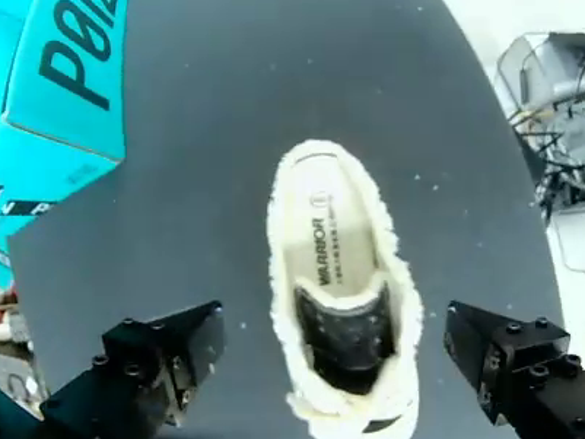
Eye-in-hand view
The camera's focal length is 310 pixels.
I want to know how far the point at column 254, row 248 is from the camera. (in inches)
Its depth is about 10.2 inches.
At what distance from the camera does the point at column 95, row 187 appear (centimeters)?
Depth: 28.5 centimeters.
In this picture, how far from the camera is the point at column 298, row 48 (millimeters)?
Roughly 261 millimeters.
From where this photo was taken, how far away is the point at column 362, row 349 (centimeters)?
It's about 17.6 centimeters away.
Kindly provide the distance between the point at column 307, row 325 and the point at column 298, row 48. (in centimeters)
That's roughly 24.0 centimeters.
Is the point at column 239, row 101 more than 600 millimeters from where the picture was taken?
no
